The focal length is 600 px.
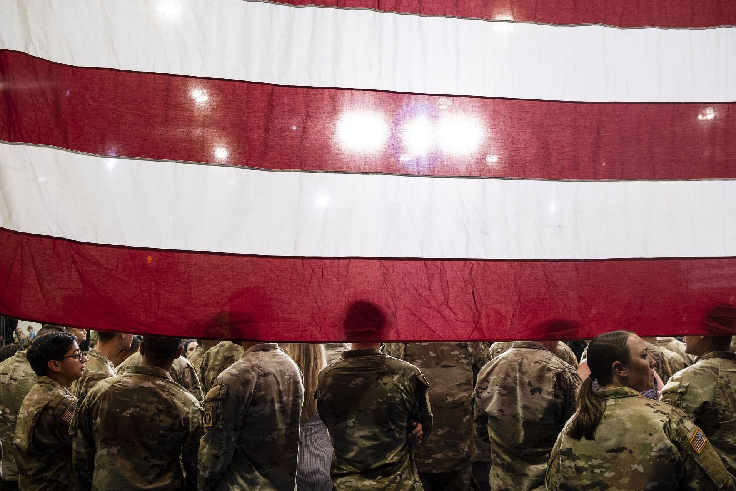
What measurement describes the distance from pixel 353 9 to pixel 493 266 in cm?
151

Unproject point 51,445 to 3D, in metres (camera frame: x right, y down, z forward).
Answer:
(-2.04, 1.29, 3.89)

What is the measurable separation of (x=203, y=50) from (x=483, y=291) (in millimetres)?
1847

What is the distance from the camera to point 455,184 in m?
3.10

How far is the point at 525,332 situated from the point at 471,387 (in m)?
1.88

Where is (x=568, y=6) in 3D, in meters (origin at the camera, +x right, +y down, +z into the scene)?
(1.11, -1.32, 3.34)

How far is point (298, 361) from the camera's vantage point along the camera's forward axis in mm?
4406

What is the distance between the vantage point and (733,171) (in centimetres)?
324

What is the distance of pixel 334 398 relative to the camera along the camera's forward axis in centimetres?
354

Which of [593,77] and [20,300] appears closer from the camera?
[20,300]

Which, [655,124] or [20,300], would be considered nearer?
[20,300]

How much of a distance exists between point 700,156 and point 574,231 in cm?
84

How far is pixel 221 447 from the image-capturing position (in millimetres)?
3400

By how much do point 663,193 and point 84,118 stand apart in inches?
117

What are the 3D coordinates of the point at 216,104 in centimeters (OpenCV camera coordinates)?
(-75, -70, 299)

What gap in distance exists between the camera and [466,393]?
15.5ft

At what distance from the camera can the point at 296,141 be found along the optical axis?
9.91ft

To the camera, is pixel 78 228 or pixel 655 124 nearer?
pixel 78 228

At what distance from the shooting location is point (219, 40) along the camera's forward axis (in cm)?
303

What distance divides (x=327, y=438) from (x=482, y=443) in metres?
1.60

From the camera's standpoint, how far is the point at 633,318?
3.09 meters
